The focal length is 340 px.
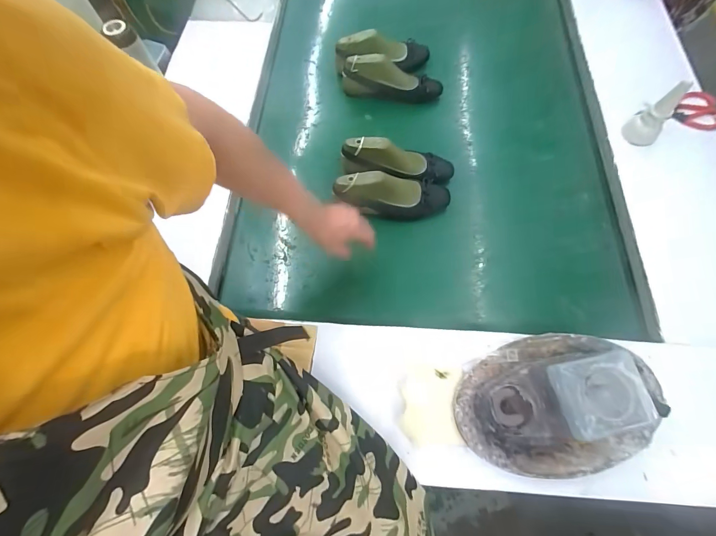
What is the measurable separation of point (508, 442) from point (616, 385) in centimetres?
18.0

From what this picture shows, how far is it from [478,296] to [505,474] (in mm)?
311

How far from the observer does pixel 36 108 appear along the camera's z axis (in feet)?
0.50

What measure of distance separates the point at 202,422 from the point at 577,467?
0.55 meters

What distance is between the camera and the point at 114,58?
0.23 m

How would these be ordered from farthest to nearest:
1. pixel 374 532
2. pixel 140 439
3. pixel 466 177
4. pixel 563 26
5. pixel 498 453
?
pixel 563 26
pixel 466 177
pixel 498 453
pixel 374 532
pixel 140 439

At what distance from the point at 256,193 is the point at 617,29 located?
3.967 ft

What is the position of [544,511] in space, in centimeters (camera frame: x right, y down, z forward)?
(64.9, 84.8, 117.3)

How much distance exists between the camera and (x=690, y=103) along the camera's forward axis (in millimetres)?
795

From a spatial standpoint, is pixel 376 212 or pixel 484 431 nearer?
pixel 484 431

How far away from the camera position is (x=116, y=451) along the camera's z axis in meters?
0.21

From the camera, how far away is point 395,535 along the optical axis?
1.411 feet

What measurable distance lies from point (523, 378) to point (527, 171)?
53.0 cm

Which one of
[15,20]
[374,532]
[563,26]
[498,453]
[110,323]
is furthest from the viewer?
[563,26]

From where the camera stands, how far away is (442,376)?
0.57m

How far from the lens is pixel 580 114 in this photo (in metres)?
0.88

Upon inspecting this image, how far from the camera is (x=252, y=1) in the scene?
1.04 metres

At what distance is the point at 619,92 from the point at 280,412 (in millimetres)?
1272

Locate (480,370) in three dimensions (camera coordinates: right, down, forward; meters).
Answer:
(0.207, 0.173, 0.568)

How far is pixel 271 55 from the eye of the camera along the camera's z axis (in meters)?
1.00

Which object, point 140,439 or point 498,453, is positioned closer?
point 140,439

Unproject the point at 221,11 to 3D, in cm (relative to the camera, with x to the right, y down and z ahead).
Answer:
(-39.4, -74.3, 97.3)
